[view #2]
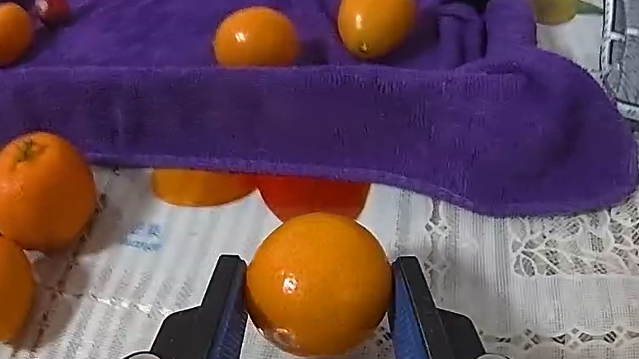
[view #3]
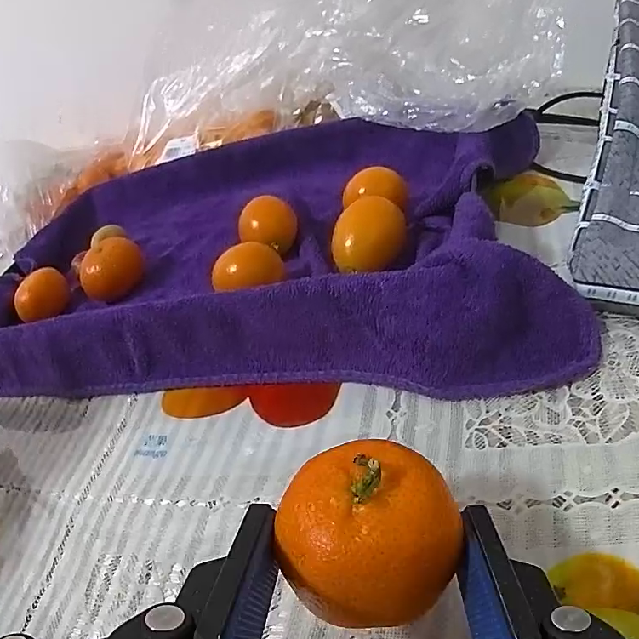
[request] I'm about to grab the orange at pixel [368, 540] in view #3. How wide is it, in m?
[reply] Approximately 0.040 meters.
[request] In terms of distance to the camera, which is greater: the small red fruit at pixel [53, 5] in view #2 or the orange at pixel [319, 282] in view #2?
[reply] The small red fruit.
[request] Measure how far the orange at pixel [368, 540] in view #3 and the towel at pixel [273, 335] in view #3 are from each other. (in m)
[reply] Approximately 0.112 meters.
